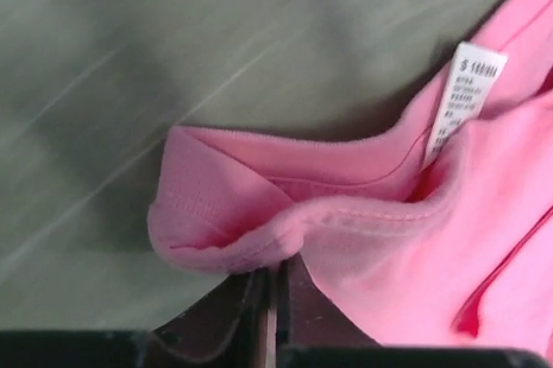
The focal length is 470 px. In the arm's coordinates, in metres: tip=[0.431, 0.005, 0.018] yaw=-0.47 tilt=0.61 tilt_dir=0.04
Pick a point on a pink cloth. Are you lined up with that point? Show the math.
Pink cloth: pixel (507, 243)
Going straight down, the gripper lands at: (269, 244)
Gap right in the image ~ 0.111 m
Gap up in the image ~ -0.036 m
Image right, in the arm's axes = (cos(yaw), sin(yaw)) = (cos(-0.47), sin(-0.47)) = (0.892, -0.453)
Image up, in the arm's axes = (-sin(yaw), cos(yaw)) = (0.453, 0.892)
Move = gap right * image right + gap up * image up = 0.111 * (0.892, -0.453) + (-0.036) * (0.453, 0.892) = (0.083, -0.082) m
New position = tip + move = (0.431, 0.005) + (0.083, -0.082) = (0.514, -0.077) m
Distance to move = sqrt(0.083**2 + (-0.082)**2) = 0.117 m
Lined up (within 0.02 m)? 0.117 >= 0.02, so no
